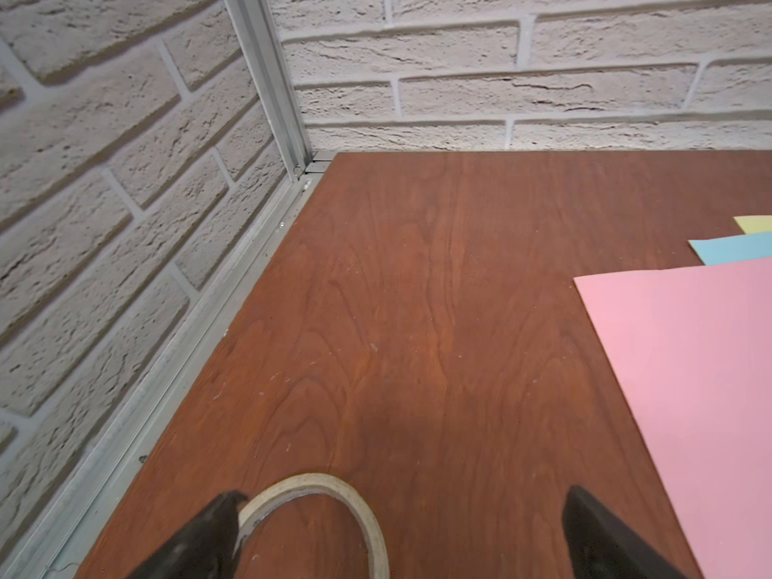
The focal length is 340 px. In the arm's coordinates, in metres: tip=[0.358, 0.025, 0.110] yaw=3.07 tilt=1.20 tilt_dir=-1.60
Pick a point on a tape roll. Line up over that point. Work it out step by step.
Tape roll: at (314, 481)
Where the gripper would land: (427, 558)
Gap right in the picture ≈ -0.064 m
Gap up in the picture ≈ 0.036 m
Picture right, in the arm's axes = (cos(yaw), sin(yaw)) = (cos(3.07), sin(3.07)) = (-0.997, 0.072)
Picture up, in the arm's axes = (-sin(yaw), cos(yaw)) = (-0.072, -0.997)
Move = gap right × picture right + gap up × picture up = -0.064 × (-0.997, 0.072) + 0.036 × (-0.072, -0.997) = (0.061, -0.041) m
Goal = tip + move = (0.358, 0.025) + (0.061, -0.041) = (0.419, -0.016) m
Distance to move = √(0.061² + (-0.041)²) = 0.073 m
Lined up already (within 0.02 m)? 0.073 ≥ 0.02, so no
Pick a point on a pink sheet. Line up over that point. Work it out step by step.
Pink sheet: at (737, 416)
Where the gripper would land: (427, 558)
Gap right in the picture ≈ 0.182 m
Gap up in the picture ≈ 0.061 m
Picture right, in the arm's axes = (cos(yaw), sin(yaw)) = (cos(3.07), sin(3.07)) = (-0.997, 0.072)
Picture up, in the arm's axes = (-sin(yaw), cos(yaw)) = (-0.072, -0.997)
Move = gap right × picture right + gap up × picture up = 0.182 × (-0.997, 0.072) + 0.061 × (-0.072, -0.997) = (-0.186, -0.048) m
Goal = tip + move = (0.358, 0.025) + (-0.186, -0.048) = (0.172, -0.023) m
Distance to move = √((-0.186)² + (-0.048)²) = 0.192 m
Lined up already (within 0.02 m)? 0.192 ≥ 0.02, so no
